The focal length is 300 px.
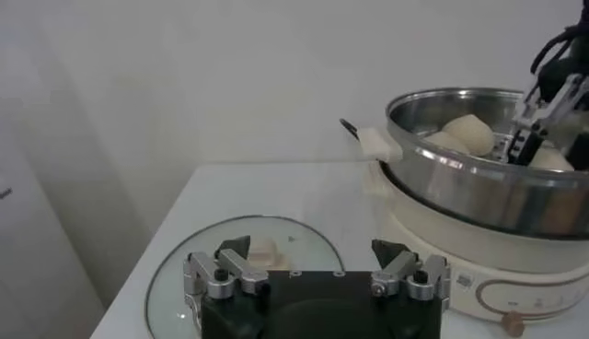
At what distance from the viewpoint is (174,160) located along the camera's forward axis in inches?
29.63

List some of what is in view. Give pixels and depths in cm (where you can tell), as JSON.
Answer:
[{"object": "steamer", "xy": [479, 184], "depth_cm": 31.0}, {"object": "glass lid", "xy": [248, 253]}]

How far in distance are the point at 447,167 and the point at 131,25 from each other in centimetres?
64.1

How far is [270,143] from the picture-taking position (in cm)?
73.3

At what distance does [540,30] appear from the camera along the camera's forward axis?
1.962ft

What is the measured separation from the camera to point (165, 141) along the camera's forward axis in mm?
728

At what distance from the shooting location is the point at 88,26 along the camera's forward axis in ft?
1.99

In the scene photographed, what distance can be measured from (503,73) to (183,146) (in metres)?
0.74

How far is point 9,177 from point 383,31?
77.1cm

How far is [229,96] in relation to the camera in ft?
2.23

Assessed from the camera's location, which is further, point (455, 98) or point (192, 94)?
point (192, 94)

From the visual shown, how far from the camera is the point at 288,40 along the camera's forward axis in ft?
2.04

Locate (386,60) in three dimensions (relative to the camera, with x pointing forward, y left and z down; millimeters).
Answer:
(638, -190, -233)

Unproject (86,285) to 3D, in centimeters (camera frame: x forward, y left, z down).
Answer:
(73.1, 51.3, 27.8)

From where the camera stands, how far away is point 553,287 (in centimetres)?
34.1

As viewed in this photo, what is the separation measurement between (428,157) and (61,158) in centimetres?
84.1

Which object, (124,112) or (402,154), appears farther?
(124,112)

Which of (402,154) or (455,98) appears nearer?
(402,154)
